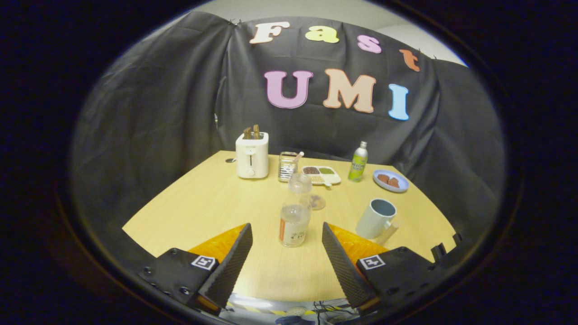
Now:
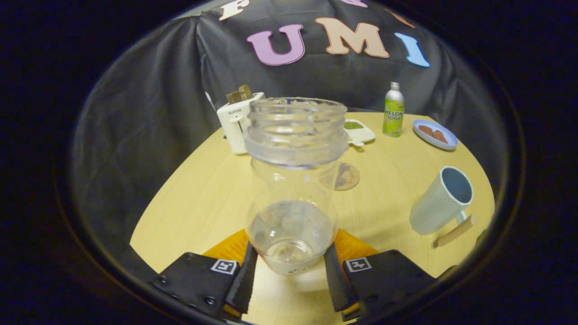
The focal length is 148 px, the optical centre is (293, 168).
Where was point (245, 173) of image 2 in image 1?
[245, 192]
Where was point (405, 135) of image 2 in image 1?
[364, 181]
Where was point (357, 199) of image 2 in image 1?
[321, 217]
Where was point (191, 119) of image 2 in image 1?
[198, 135]
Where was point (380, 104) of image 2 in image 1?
[351, 156]
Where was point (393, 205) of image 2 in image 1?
[345, 222]
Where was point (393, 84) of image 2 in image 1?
[362, 143]
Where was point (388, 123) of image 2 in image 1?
[352, 172]
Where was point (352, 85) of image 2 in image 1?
[334, 136]
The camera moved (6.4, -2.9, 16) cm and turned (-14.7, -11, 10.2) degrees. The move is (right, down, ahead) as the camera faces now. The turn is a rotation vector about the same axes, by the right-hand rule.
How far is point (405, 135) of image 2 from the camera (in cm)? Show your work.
Match in image 1: (364, 181)
Lens distortion: too large to triangulate
Depth by eye ≈ 37.4 cm
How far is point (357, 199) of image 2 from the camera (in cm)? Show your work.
Match in image 1: (321, 217)
Lens distortion: too large to triangulate
Depth by eye ≈ 23.7 cm
